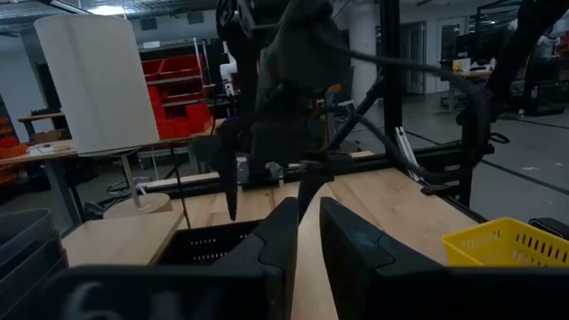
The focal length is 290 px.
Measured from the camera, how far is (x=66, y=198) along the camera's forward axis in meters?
2.795

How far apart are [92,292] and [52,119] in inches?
180.83

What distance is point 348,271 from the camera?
0.074 metres

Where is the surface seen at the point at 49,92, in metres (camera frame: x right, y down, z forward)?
(-3.364, -1.002, 4.031)

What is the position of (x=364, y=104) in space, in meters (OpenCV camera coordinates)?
(0.205, -0.155, 0.764)

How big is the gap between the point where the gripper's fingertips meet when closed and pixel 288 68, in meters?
0.158

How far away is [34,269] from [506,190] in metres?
2.959

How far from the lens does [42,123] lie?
3.601 meters

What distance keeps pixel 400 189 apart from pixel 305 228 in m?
0.255

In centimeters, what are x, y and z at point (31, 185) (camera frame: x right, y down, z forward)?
(-314.3, 27.8, 350.5)

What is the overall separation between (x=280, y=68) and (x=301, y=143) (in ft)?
0.237

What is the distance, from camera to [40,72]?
4.017m

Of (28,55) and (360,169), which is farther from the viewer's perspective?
(28,55)

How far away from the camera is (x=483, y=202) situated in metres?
2.238

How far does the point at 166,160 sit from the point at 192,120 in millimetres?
1380

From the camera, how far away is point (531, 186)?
240.0cm

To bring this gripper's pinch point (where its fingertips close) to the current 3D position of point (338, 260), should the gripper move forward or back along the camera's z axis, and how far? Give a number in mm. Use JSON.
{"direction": "back", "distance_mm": 27}

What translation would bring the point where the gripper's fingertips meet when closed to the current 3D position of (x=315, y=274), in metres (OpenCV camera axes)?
(0.030, 0.139, 0.298)

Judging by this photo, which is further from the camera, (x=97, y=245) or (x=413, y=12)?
(x=413, y=12)

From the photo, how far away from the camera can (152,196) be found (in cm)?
71.8

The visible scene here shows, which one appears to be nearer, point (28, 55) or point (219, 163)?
point (219, 163)

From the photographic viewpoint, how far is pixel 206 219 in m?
0.616

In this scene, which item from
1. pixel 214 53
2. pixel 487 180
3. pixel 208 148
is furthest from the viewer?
pixel 214 53

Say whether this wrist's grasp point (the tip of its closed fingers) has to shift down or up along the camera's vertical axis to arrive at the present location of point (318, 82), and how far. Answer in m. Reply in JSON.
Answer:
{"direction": "up", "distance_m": 0.087}

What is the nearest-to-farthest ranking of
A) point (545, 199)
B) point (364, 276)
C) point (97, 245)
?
1. point (364, 276)
2. point (97, 245)
3. point (545, 199)

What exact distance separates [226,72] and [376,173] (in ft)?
6.326

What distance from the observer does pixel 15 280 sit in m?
0.228
